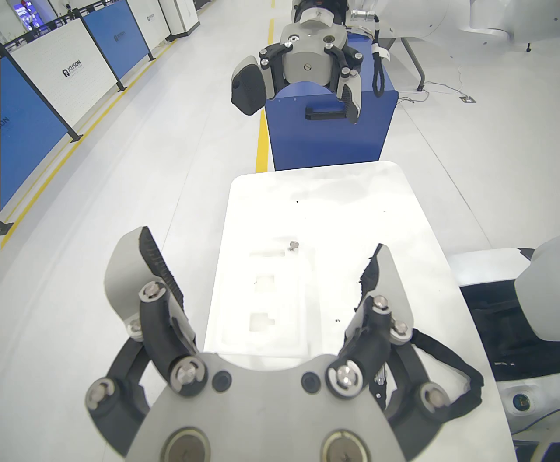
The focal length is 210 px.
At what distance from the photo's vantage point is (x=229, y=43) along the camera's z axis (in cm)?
379.5

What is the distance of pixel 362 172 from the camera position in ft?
2.339

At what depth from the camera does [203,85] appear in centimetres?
284.8

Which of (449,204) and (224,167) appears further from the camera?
(224,167)

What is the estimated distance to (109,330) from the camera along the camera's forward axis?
1.164 metres

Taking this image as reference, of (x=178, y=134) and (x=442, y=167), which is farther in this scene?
(x=178, y=134)

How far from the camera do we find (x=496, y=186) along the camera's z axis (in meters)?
1.297

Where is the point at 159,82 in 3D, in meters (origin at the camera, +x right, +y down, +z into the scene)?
(-1.754, -2.469, 3.241)

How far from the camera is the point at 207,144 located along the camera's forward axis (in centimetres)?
203.2

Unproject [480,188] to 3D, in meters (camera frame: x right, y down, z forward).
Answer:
(1.422, -0.309, 1.306)

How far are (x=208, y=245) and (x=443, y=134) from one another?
207.7 cm

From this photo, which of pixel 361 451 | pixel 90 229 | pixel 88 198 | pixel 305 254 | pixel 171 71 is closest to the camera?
pixel 361 451

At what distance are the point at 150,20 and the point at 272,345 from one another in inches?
249.12

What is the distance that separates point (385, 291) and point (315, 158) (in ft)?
2.603

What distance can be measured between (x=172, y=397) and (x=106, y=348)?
4.890ft

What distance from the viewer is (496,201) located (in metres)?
1.236

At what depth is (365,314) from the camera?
8.1 cm

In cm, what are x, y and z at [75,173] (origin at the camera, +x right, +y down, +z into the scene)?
(-211.1, -67.5, 216.8)

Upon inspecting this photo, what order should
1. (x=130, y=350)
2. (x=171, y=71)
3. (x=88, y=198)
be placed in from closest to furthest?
(x=130, y=350) < (x=88, y=198) < (x=171, y=71)

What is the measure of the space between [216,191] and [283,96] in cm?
110.5

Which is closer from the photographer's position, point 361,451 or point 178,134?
point 361,451

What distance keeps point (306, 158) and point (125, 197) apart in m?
1.711

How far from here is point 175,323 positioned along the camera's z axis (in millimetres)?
78
